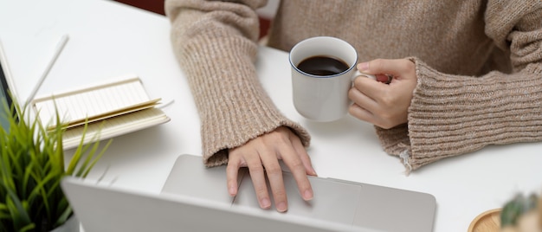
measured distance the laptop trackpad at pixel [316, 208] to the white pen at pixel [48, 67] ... 43.0 cm
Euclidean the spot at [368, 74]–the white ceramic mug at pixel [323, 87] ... 6.6 cm
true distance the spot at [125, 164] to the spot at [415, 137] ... 34.8 cm
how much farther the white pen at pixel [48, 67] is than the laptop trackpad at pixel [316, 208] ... 18.4 cm
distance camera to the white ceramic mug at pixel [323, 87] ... 98.5 cm
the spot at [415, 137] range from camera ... 100.0 cm
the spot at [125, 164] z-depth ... 100.3 cm
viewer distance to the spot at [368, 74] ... 101.4 cm
